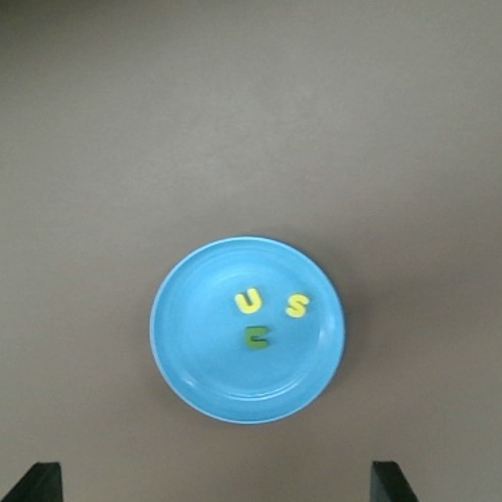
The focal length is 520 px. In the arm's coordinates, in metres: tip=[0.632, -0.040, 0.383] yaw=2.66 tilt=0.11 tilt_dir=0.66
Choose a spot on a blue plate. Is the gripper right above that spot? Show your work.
Blue plate: at (248, 329)
Where the gripper would land: (258, 265)
Offset right in the picture: about -0.011 m
Offset up in the picture: about -0.068 m
Picture right, in the arm's axes = (cos(yaw), sin(yaw)) = (cos(2.66), sin(2.66)) = (-0.886, 0.463)
Picture up, in the arm's axes = (-sin(yaw), cos(yaw)) = (-0.463, -0.886)
Move = offset right * picture right + offset up * picture up = -0.011 * (-0.886, 0.463) + (-0.068) * (-0.463, -0.886) = (0.041, 0.055) m
Goal = tip + move = (0.632, -0.040) + (0.041, 0.055) = (0.673, 0.015) m
Length of the move = sqrt(0.041^2 + 0.055^2) = 0.069 m
Lined up (within 0.02 m)? 0.069 >= 0.02, so no
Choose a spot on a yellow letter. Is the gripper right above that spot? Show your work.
Yellow letter: at (298, 302)
Where the gripper would land: (258, 265)
Offset right in the picture: about 0.041 m
Offset up in the picture: about -0.040 m
Picture right, in the arm's axes = (cos(yaw), sin(yaw)) = (cos(2.66), sin(2.66)) = (-0.886, 0.463)
Picture up, in the arm's axes = (-sin(yaw), cos(yaw)) = (-0.463, -0.886)
Move = offset right * picture right + offset up * picture up = 0.041 * (-0.886, 0.463) + (-0.040) * (-0.463, -0.886) = (-0.018, 0.054) m
Goal = tip + move = (0.632, -0.040) + (-0.018, 0.054) = (0.614, 0.014) m
Length of the move = sqrt((-0.018)^2 + 0.054^2) = 0.057 m
Lined up (within 0.02 m)? 0.057 >= 0.02, so no
